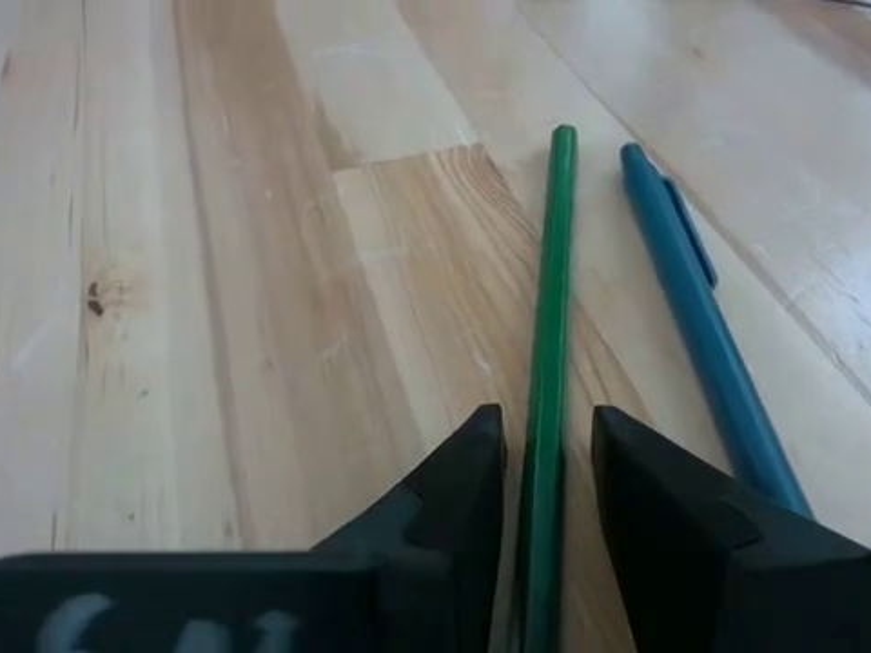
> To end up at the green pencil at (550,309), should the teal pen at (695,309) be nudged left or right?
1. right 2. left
2
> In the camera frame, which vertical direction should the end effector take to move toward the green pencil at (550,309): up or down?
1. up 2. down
1
